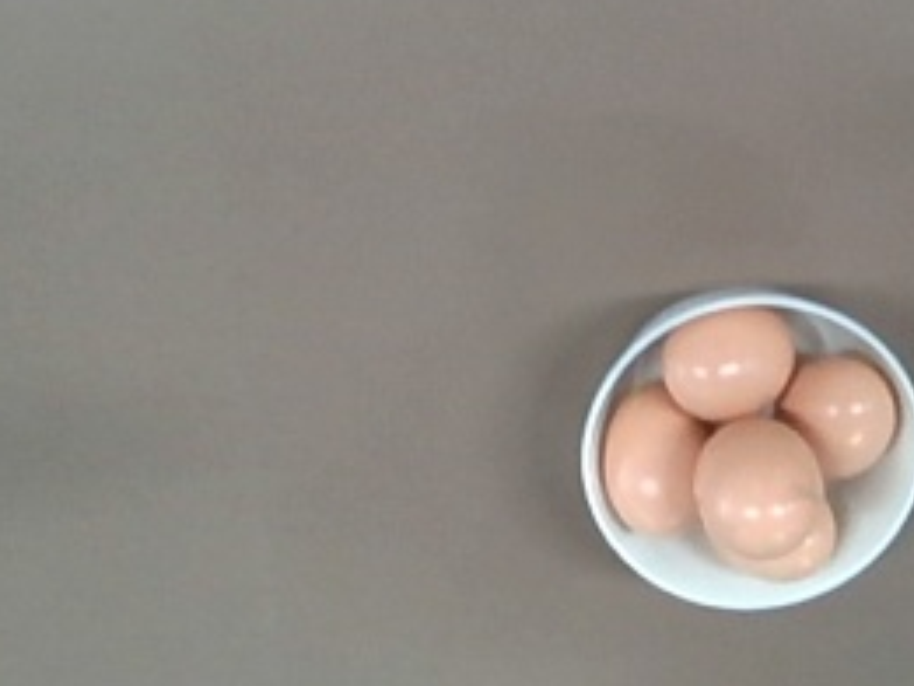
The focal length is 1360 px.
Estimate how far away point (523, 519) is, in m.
0.53
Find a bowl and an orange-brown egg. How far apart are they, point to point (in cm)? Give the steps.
Bowl: at (873, 505), depth ≈ 48.3 cm
Orange-brown egg: at (842, 407), depth ≈ 46.5 cm
Difference in the image plane ≈ 4.0 cm
Depth difference = 48.3 − 46.5 = 1.8 cm
Total distance = √(difference in the image plane² + depth difference²) = √(4.0² + 1.8²) = 4.4 cm
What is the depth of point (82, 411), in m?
0.51
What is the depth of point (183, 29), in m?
0.47
